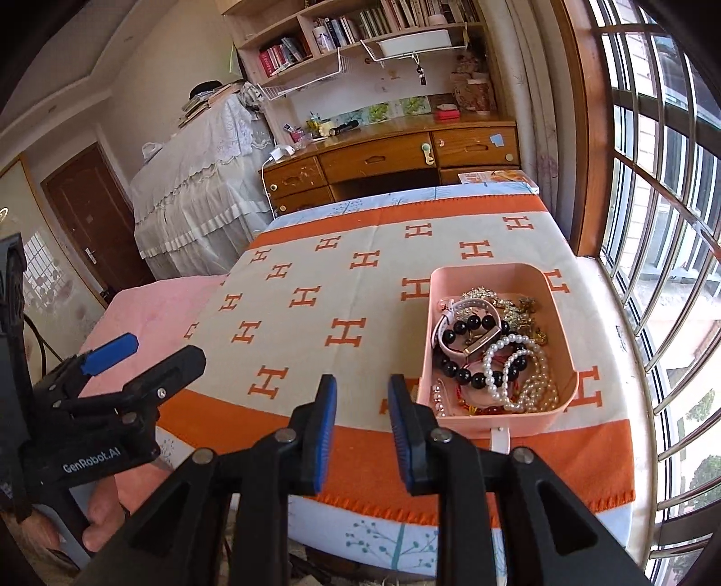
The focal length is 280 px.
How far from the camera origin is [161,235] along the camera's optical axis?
155.4 cm

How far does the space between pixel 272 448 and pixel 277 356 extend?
286mm

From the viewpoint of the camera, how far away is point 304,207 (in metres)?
1.281

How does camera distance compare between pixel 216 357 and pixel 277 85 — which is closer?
pixel 216 357

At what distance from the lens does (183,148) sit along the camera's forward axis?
1.245m

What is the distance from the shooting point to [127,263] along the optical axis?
7.544ft

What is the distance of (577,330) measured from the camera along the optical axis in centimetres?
23.0

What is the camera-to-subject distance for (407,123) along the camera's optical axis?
39.76 inches

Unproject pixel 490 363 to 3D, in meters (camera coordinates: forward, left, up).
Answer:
(0.232, -0.120, -0.049)

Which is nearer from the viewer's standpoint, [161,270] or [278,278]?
[278,278]

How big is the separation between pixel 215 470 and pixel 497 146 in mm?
1137

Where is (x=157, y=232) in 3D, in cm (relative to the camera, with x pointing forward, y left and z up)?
(156.1, 150.1, 57.7)

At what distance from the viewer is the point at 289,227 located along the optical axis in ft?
2.089

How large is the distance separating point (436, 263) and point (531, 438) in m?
0.263

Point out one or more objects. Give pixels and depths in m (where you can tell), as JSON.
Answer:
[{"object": "black bead bracelet", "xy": [473, 322]}, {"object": "pink tray", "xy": [468, 281], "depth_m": 0.298}, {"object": "barred window", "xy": [666, 235]}]

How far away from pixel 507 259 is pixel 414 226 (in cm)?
18.3

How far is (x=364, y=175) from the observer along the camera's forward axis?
1074 millimetres

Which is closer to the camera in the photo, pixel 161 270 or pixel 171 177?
pixel 171 177
